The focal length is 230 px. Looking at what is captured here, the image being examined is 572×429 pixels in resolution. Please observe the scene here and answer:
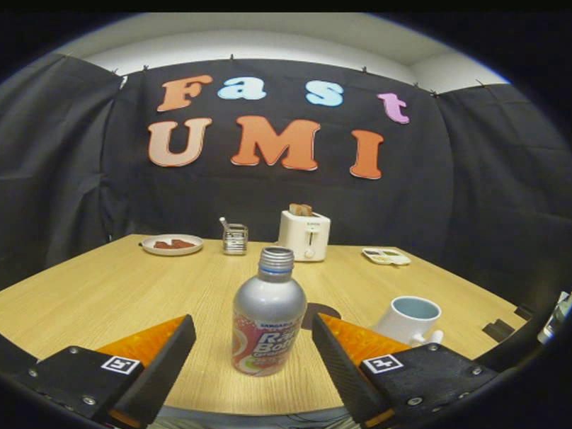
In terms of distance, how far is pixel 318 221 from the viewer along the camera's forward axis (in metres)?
0.515

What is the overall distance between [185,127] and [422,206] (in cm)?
100.8

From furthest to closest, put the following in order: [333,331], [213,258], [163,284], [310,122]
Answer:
1. [310,122]
2. [213,258]
3. [163,284]
4. [333,331]

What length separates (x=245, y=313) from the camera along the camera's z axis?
12.4 centimetres

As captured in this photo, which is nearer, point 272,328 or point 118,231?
point 272,328

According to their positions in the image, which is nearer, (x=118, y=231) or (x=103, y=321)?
(x=103, y=321)

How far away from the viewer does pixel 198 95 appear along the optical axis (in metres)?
0.654

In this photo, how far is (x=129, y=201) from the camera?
67.4 centimetres

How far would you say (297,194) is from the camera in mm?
749

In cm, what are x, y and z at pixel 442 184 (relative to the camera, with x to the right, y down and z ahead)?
(72.5, -19.9, 81.3)

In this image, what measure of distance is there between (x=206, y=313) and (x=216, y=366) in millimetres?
118

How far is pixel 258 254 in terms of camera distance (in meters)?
0.577

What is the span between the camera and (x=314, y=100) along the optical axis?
0.699 meters

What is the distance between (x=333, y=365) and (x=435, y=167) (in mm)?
1044

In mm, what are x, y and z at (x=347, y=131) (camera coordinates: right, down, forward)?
(234, -401, 731)

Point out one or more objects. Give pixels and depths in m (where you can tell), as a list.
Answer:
- dark round coaster [314, 309]: 0.301 m
- white cup [410, 318]: 0.158 m
- plate [171, 244]: 0.528 m
- wooden table [108, 294]: 0.233 m
- small flat tray [386, 255]: 0.596 m
- small glass jar [235, 238]

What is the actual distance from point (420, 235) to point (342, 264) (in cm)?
53.3

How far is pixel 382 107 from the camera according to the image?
0.730 meters
